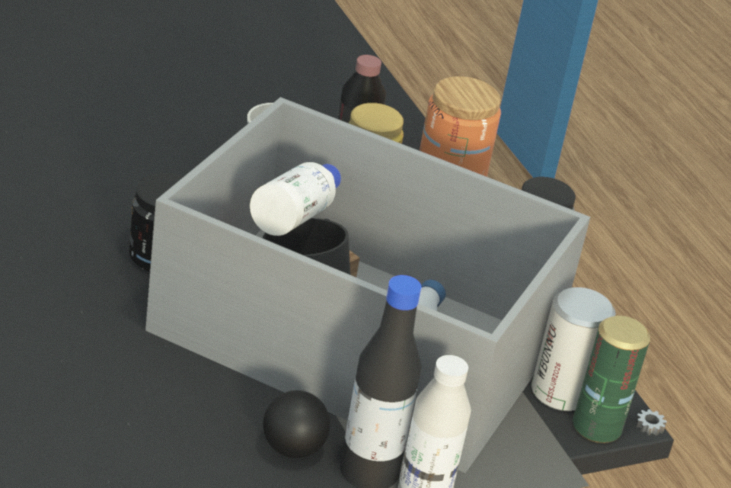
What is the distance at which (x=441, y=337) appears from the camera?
159.7 centimetres

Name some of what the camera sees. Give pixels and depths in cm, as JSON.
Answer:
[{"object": "bottle", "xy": [438, 428], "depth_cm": 155.0}]

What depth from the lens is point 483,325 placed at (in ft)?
6.118

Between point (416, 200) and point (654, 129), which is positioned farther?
point (654, 129)

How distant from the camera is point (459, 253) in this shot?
1859mm

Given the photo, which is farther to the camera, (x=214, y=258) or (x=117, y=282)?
(x=117, y=282)

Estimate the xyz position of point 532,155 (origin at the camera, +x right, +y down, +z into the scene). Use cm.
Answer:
(34.3, -18.1, 340.6)

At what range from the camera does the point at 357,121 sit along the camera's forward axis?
1930 millimetres

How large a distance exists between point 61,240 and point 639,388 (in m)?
1.336

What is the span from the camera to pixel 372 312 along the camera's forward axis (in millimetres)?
1621

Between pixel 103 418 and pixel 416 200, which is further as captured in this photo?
pixel 416 200

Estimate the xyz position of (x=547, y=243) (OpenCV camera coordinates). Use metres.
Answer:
(0.197, 0.000, 1.799)

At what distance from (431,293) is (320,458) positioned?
0.262 meters

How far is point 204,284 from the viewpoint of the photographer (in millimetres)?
1707

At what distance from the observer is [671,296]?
314.8 cm

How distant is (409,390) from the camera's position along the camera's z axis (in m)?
1.563

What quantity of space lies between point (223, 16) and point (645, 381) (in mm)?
1054

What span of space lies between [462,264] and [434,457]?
34.7cm
